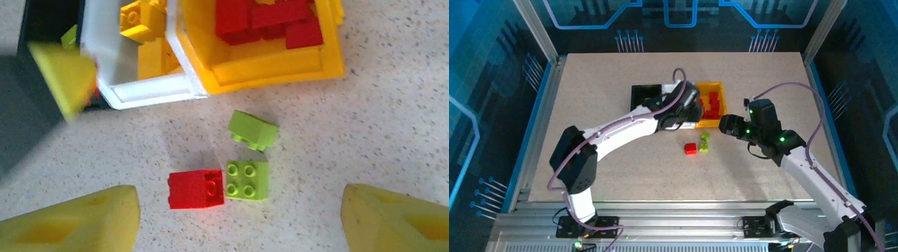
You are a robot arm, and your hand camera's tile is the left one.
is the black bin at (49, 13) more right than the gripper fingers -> no
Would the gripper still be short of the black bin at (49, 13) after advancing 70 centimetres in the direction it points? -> no
